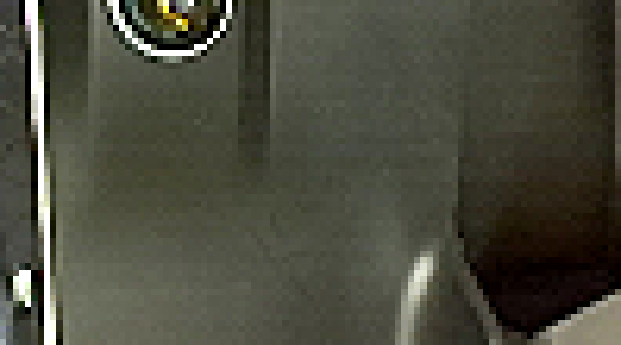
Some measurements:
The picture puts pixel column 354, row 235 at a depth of 300 millimetres.
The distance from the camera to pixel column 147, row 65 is 233 millimetres.
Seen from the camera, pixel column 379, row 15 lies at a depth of 286 millimetres.
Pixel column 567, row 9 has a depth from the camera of 399 millimetres.
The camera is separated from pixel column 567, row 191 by 412 millimetres.
